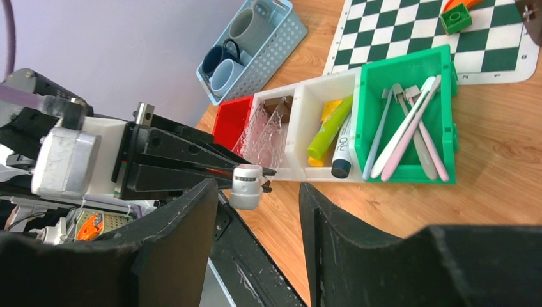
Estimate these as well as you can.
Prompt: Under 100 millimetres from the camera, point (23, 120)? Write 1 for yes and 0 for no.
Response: 0

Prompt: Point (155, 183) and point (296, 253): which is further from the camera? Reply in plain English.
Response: Point (296, 253), it's more distant.

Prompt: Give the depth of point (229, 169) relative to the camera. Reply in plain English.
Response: Roughly 246 millimetres.

